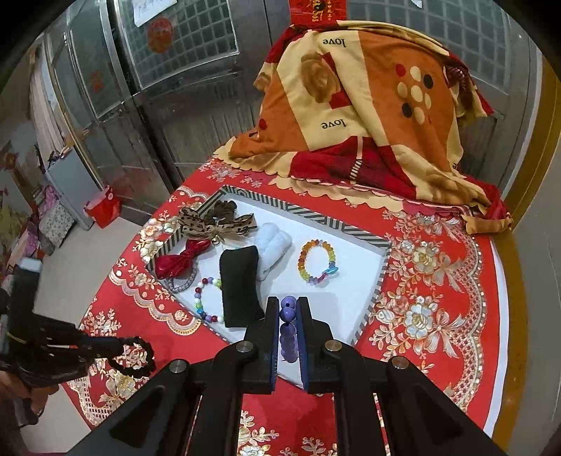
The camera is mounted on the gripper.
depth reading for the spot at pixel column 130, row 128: 840 mm
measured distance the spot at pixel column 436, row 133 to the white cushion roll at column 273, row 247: 448 mm
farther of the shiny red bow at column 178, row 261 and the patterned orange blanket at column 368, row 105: The patterned orange blanket
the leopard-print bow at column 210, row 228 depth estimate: 360 mm
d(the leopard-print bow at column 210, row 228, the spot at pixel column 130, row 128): 1068 mm
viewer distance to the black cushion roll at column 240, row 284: 264 mm
